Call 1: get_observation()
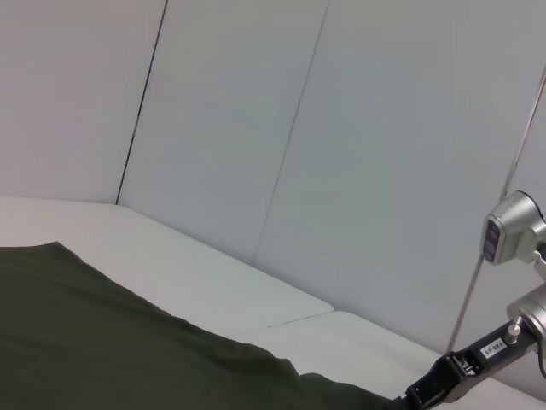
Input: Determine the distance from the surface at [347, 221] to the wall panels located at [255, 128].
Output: 0.249 m
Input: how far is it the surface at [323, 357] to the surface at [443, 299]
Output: 0.251 m
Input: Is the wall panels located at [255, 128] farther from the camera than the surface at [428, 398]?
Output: Yes
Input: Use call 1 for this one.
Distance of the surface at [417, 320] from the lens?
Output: 0.781 m
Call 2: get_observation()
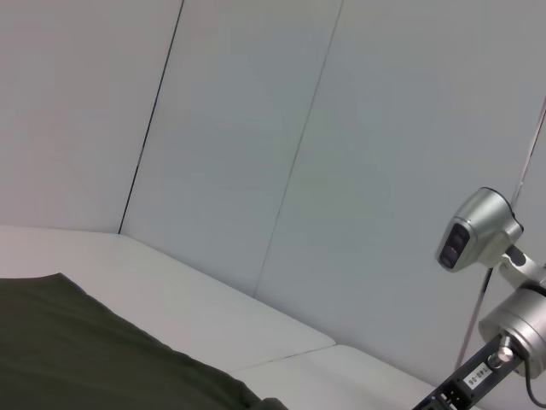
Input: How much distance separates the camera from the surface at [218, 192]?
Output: 1.013 m
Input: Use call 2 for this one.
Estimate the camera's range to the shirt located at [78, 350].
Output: 0.525 m
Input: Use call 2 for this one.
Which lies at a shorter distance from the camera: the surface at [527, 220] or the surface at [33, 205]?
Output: The surface at [527, 220]
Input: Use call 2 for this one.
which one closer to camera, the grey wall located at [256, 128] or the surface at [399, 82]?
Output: The surface at [399, 82]
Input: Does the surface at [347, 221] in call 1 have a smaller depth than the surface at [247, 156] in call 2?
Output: Yes
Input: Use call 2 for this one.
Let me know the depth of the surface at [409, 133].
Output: 0.817 m
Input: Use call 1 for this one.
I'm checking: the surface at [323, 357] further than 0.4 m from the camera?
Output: Yes
